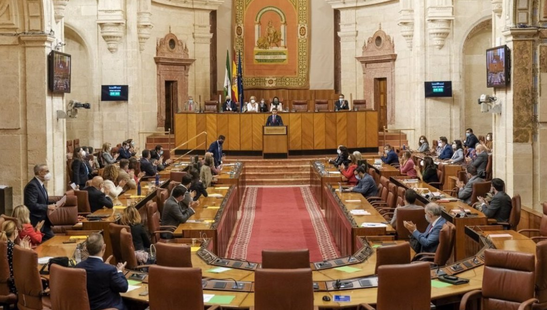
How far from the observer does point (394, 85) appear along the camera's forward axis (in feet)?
84.2

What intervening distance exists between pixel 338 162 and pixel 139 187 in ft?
22.0

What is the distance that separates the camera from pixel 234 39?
28.1 m

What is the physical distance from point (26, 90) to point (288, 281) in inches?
361

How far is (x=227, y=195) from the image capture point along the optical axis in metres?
13.2

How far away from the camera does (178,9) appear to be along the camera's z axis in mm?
26156

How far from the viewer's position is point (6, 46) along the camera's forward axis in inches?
528

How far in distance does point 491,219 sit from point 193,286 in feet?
18.8

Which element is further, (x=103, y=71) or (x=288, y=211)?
(x=103, y=71)

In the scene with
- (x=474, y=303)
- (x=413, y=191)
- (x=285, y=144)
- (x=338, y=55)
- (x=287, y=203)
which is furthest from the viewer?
(x=338, y=55)

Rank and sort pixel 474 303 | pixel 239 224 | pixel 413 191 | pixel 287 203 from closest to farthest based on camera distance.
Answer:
pixel 474 303 < pixel 413 191 < pixel 239 224 < pixel 287 203

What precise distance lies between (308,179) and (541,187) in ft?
28.5

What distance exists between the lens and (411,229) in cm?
880

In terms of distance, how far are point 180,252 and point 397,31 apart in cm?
1953

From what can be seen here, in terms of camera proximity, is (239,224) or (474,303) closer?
(474,303)

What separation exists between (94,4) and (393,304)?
60.4 feet

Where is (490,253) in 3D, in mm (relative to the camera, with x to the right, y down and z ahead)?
(1920, 872, 6668)

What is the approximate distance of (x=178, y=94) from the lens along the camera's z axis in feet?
85.8

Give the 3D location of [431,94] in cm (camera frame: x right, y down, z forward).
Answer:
(481, -183, 2291)

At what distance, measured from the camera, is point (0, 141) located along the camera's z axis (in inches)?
534

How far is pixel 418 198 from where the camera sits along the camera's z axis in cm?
1233

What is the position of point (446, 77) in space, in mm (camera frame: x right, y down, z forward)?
(5260, -2356, 23000)

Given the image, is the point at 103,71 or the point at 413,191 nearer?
the point at 413,191
